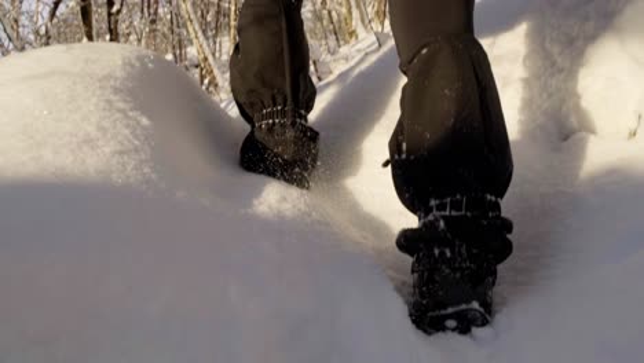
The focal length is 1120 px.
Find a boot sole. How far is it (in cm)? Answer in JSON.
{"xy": [450, 319], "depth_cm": 135.1}
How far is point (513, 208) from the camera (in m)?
1.661
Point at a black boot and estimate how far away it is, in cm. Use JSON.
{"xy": [456, 263], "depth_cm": 136.0}
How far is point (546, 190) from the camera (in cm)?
166.5
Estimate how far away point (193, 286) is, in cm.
123.8
